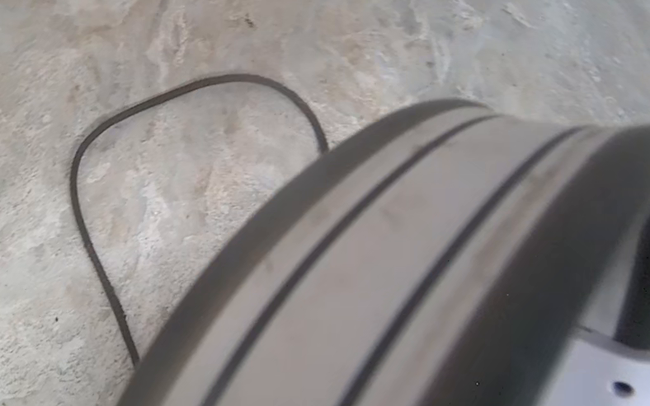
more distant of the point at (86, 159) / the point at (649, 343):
the point at (86, 159)
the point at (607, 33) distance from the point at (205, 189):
314mm
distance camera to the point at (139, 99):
324mm
